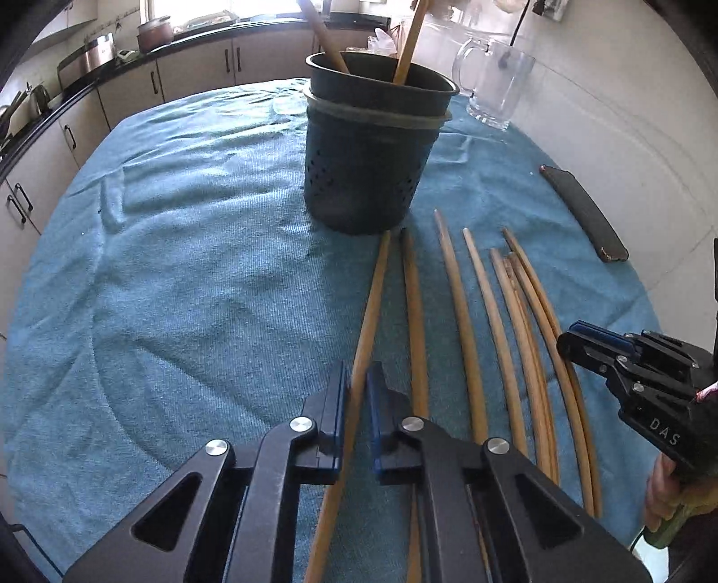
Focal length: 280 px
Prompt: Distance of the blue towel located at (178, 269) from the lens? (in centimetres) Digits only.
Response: 14.5

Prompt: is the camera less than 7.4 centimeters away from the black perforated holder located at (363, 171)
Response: No.

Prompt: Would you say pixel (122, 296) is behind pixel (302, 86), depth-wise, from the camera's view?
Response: No.

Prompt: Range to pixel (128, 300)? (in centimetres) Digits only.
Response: 12.8

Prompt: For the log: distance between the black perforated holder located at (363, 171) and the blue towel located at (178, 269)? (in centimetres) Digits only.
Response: 12.4

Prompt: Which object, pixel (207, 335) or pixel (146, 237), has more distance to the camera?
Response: pixel (146, 237)

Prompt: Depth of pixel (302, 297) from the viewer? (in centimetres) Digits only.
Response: 14.8

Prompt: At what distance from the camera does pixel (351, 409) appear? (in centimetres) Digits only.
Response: 11.9

